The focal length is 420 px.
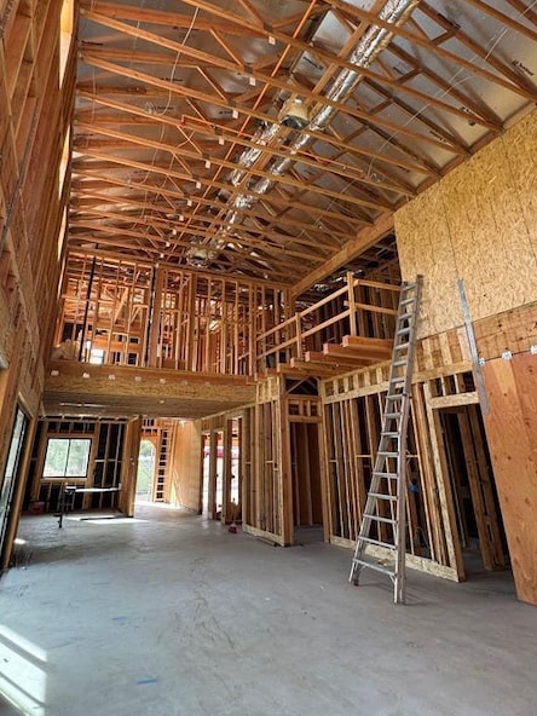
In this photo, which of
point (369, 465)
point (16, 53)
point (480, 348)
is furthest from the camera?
point (369, 465)

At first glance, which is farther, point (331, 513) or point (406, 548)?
point (331, 513)

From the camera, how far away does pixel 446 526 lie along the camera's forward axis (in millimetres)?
5985

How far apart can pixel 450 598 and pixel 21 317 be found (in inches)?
208

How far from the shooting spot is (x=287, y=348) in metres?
10.1

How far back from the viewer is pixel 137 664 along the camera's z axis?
344cm

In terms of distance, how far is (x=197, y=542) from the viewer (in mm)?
8317

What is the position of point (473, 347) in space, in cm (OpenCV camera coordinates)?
(262, -19, 568)

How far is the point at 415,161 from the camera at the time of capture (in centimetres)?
620

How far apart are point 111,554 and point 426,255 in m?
6.88

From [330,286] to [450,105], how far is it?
6210mm

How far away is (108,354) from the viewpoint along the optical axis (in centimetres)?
1272

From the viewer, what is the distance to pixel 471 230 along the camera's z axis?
5.82 m

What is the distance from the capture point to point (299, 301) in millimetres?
11951

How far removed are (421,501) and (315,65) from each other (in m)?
6.70

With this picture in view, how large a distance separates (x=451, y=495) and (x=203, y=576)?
343 cm

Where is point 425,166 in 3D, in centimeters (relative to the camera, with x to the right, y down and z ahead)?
(235, -293, 621)

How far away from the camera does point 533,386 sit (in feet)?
16.3

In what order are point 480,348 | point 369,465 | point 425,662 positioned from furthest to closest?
point 369,465 > point 480,348 > point 425,662

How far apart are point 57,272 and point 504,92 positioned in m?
6.66

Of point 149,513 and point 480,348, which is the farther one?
point 149,513

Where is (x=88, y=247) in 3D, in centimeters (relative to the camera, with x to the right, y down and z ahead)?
(-401, -250, 891)

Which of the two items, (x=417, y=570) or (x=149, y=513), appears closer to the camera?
(x=417, y=570)
